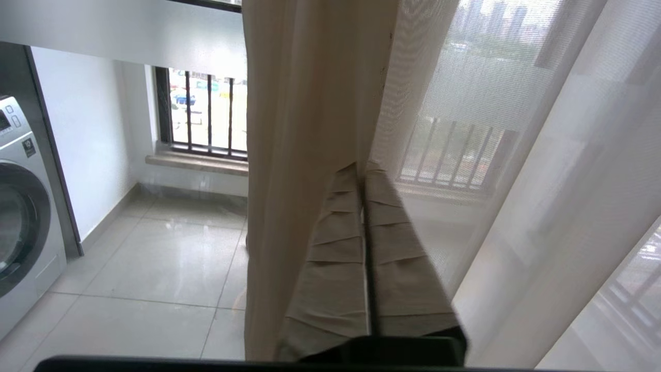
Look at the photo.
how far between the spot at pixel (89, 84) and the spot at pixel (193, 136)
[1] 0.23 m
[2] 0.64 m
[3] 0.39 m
2
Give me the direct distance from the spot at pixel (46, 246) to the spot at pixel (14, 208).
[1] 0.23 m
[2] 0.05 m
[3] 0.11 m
1
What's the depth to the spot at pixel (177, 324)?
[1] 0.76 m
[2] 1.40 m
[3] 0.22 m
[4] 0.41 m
2
